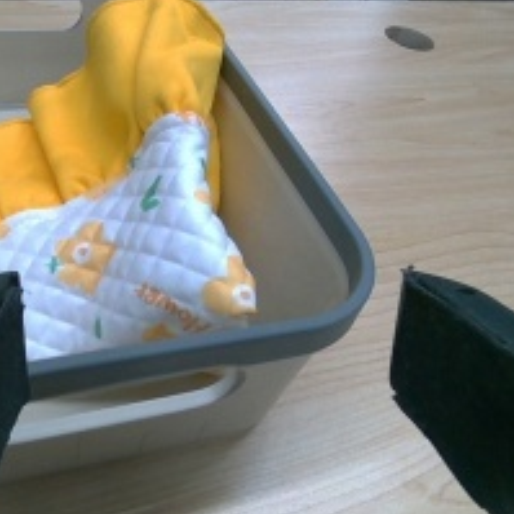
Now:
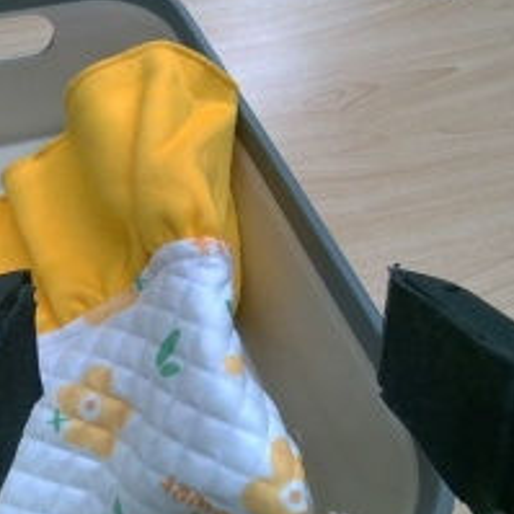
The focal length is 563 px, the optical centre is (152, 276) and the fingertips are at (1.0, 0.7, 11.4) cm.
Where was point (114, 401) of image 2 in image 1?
[103, 247]
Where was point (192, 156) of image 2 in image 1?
[183, 60]
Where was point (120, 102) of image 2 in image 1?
[129, 27]
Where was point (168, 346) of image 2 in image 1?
[151, 190]
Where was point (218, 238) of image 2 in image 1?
[198, 115]
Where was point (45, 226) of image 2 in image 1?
[59, 131]
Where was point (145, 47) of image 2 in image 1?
out of view
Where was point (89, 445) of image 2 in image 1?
[78, 283]
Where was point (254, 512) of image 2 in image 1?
[211, 308]
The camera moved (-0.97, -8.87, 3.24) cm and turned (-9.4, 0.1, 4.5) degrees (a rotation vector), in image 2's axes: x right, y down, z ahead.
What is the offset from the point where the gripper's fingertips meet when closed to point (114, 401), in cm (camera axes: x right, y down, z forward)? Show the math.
Same point in image 1: (103, 247)
Lens distortion: small
Corrected for the turn = (103, 247) rotated by (9.4, -0.1, -4.5) degrees = (95, 157)
Disparity in y = 157 - 401 = -244 px
Pixels from centre = 157 - 276 = -119 px
Depth = (focal length · move down - pixels from centre · move ahead) / disparity = (563 · (-8.87) - (-119) · 3.24) / (-244) = (-4993.81 - (-385.56)) / (-244) = -4608.25 / (-244) = 18.9 cm
Right of the camera = (x - centre x) · depth / focal length = (114 - 152) · 18.9 / 563 = -1.3 cm
Down from the camera = (y - centre y) · depth / focal length = (401 - 276) · 18.9 / 563 = 4.2 cm
From the fingertips = (right, down, depth) - fingertips = (-1.3, 4.2, 18.9) - (1.0, 0.7, 11.4) = (-2.3, 3.5, 7.5) cm
If I closed now, would that point be between the fingertips? no
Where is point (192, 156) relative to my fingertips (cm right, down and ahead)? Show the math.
Same point in image 1: (183, 60)
Lens distortion: small
Corrected for the turn = (183, 60) rotated by (9.4, -0.1, -4.5) degrees = (162, -56)
Disparity in y = -56 - 156 = -212 px
Pixels from centre = -56 - 276 = -332 px
Depth = (focal length · move down - pixels from centre · move ahead) / disparity = (563 · (-8.87) - (-332) · 3.24) / (-212) = (-4993.81 - (-1075.68)) / (-212) = -3918.13 / (-212) = 18.5 cm
Right of the camera = (x - centre x) · depth / focal length = (192 - 152) · 18.5 / 563 = 1.3 cm
Down from the camera = (y - centre y) · depth / focal length = (156 - 276) · 18.5 / 563 = -3.9 cm
From the fingertips = (right, down, depth) - fingertips = (1.3, -3.9, 18.5) - (1.0, 0.7, 11.4) = (0.3, -4.6, 7.1) cm
If I closed now, would that point be between the fingertips? no
